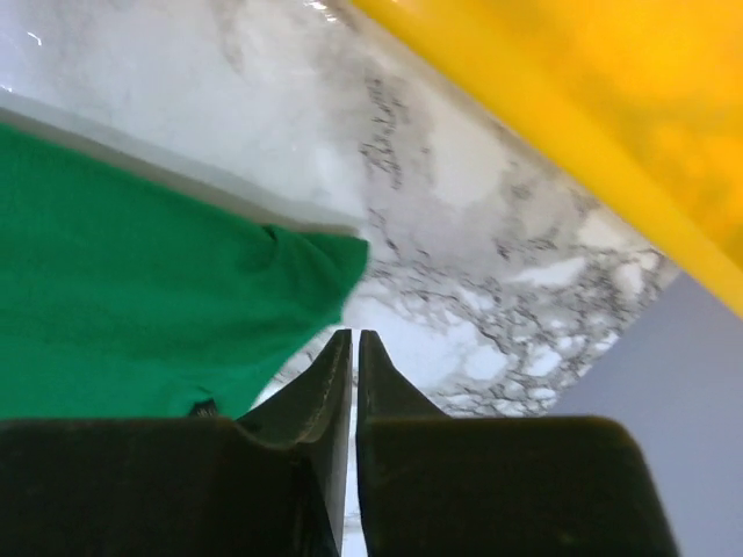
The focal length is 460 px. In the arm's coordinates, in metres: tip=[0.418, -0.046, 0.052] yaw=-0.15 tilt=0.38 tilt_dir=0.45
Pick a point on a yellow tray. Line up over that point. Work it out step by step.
Yellow tray: at (622, 87)
Going straight down, the gripper lands at: (331, 284)
Gap right in the image: about 0.116 m
Gap up in the image: about 0.060 m
Image right, in the arm's axes = (cos(yaw), sin(yaw)) = (cos(-0.15), sin(-0.15)) = (0.989, -0.149)
Image up, in the arm's axes = (-sin(yaw), cos(yaw)) = (0.149, 0.989)
Move = gap right * image right + gap up * image up = 0.116 * (0.989, -0.149) + 0.060 * (0.149, 0.989) = (0.124, 0.042) m
Target = tip + move = (0.418, -0.046) + (0.124, 0.042) = (0.542, -0.004) m
Distance to move = sqrt(0.124^2 + 0.042^2) = 0.131 m
Lined up already (within 0.02 m)? 0.131 >= 0.02, so no
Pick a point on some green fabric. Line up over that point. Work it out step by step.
Green fabric: at (151, 302)
Going straight down, the gripper lands at: (331, 284)
Gap right in the image: about -0.063 m
Gap up in the image: about 0.008 m (measured in the arm's xy plane; from this camera angle, the point appears below the landing spot)
Image right, in the arm's axes = (cos(yaw), sin(yaw)) = (cos(-0.15), sin(-0.15)) = (0.989, -0.149)
Image up, in the arm's axes = (-sin(yaw), cos(yaw)) = (0.149, 0.989)
Move = gap right * image right + gap up * image up = -0.063 * (0.989, -0.149) + 0.008 * (0.149, 0.989) = (-0.061, 0.017) m
Target = tip + move = (0.418, -0.046) + (-0.061, 0.017) = (0.357, -0.029) m
Distance to move = sqrt((-0.061)^2 + 0.017^2) = 0.063 m
Lined up already (within 0.02 m)? 0.063 >= 0.02, so no
